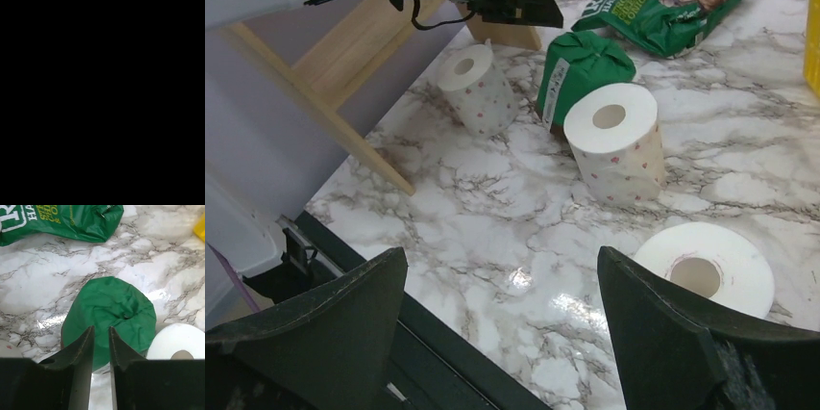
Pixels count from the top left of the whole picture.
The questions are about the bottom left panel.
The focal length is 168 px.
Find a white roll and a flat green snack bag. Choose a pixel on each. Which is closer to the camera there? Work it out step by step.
White roll: pixel (182, 341), depth ≈ 22.4 cm
Flat green snack bag: pixel (56, 222), depth ≈ 27.3 cm
Comparison: 22.4 < 27.3
Closer to the camera: white roll
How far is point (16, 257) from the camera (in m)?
0.307
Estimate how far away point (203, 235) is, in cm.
34.2
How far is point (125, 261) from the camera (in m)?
0.337
